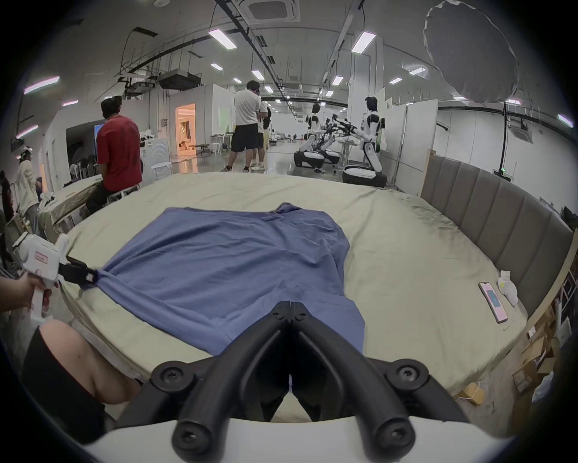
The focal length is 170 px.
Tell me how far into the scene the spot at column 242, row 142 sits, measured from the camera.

2.621m

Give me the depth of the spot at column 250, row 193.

0.766m

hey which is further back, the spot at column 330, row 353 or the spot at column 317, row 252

The spot at column 317, row 252

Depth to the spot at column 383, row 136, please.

2.931m

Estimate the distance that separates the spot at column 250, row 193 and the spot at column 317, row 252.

0.482m

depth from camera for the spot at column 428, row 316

0.252m

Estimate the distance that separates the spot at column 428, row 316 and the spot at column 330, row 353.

0.351m

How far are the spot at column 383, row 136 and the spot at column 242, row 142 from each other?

2.877m

